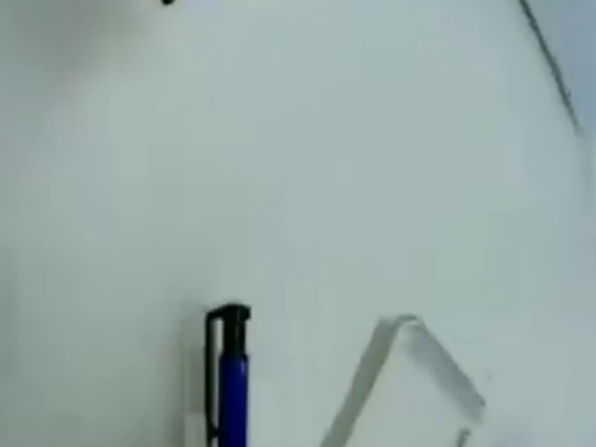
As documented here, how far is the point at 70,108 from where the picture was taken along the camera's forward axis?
109mm

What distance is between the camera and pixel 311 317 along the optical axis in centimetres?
15.9

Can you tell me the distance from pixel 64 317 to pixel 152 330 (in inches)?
1.03

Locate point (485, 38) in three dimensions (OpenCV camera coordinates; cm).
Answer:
(15.6, -15.2, 31.9)

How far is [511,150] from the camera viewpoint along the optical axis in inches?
12.48

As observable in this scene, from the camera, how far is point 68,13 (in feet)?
0.360

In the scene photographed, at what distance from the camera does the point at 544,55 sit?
0.469m

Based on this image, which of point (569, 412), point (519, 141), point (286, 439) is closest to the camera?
point (286, 439)

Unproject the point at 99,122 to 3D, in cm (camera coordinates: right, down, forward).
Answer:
(-5.5, -2.9, 11.4)

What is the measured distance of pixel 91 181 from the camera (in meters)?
0.111

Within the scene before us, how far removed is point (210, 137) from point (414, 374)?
0.129 metres

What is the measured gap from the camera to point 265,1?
162 millimetres

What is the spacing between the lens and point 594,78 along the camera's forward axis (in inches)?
17.72

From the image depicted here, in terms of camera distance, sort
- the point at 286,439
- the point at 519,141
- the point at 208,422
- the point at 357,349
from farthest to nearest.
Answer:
1. the point at 519,141
2. the point at 357,349
3. the point at 286,439
4. the point at 208,422

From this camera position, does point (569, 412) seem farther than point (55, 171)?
Yes

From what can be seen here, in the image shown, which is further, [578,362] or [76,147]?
[578,362]

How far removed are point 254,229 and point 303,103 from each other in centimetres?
5.5

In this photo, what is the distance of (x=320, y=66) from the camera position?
6.97 inches

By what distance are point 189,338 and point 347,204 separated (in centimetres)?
8.4

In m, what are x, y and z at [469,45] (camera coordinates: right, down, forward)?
(0.127, -0.131, 0.290)

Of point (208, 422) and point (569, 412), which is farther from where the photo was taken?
point (569, 412)

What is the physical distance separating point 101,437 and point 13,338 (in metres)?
0.037

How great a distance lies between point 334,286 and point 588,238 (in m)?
0.522
